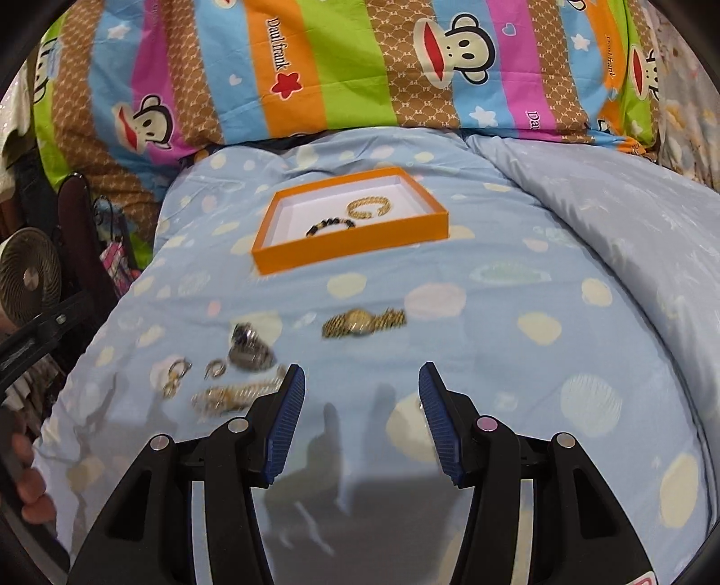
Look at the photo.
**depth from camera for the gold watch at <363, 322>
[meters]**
0.203

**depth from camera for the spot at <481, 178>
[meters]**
0.397

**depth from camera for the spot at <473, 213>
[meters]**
0.316

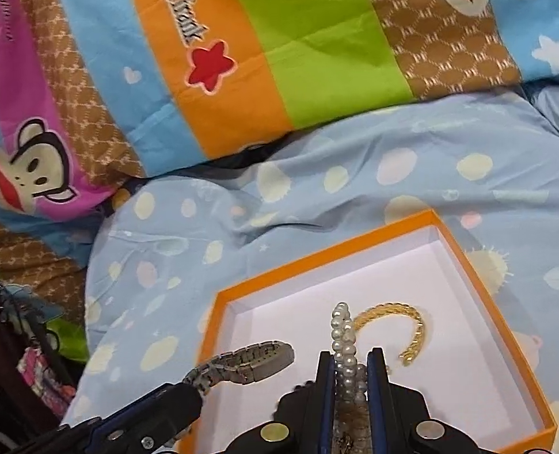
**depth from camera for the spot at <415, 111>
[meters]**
0.361

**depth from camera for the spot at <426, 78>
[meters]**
0.380

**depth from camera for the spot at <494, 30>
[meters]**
0.341

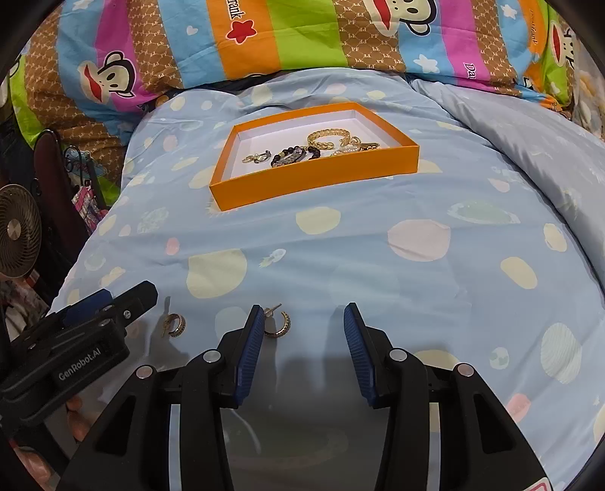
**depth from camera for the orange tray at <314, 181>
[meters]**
0.208

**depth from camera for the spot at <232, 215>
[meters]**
0.211

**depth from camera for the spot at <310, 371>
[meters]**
0.110

